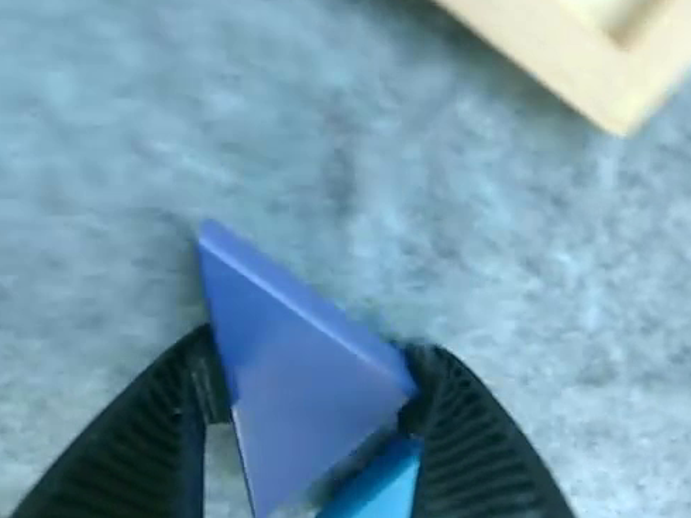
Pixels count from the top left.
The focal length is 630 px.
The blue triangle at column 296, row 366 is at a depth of 10.5 centimetres.
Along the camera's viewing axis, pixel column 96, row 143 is 9.9 centimetres out.
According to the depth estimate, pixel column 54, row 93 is 9.6 centimetres from the camera.
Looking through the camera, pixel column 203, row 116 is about 9.8 centimetres away.
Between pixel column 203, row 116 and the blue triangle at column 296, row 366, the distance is 4.3 centimetres.
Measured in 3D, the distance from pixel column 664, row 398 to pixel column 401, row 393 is 5.4 centimetres.
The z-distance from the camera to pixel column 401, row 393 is 10.7 centimetres.
